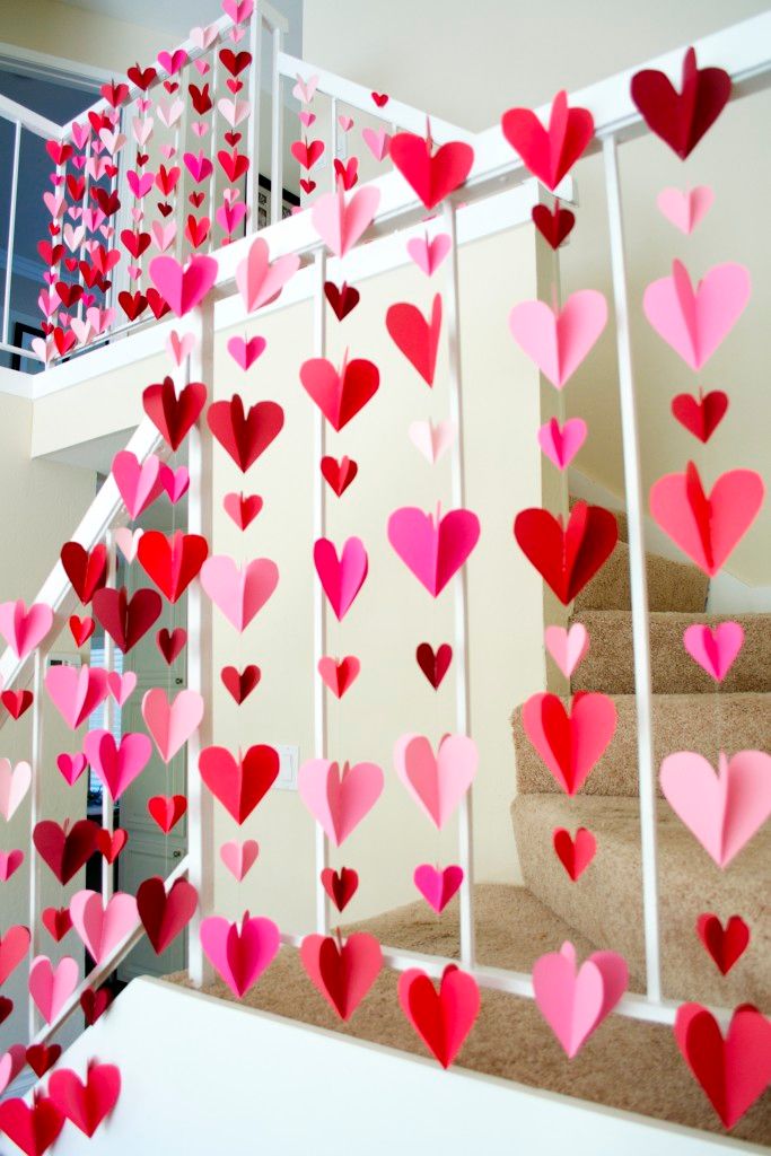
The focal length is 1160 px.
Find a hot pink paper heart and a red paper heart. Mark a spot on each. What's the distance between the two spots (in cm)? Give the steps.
Hot pink paper heart: pixel (578, 994), depth ≈ 88.0 cm
Red paper heart: pixel (682, 104), depth ≈ 90.7 cm
Difference in the image plane ≈ 69.4 cm
Depth difference = 90.7 - 88.0 = 2.7 cm
Total distance = √(difference in the image plane² + depth difference²) = √(69.4² + 2.7²) = 69.5 cm
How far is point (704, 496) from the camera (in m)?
0.88
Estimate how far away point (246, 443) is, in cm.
114.3
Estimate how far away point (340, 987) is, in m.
1.00
